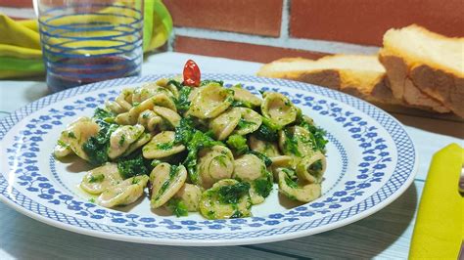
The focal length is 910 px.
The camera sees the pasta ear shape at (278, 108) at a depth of 24 in.
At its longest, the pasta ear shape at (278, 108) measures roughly 1 in.
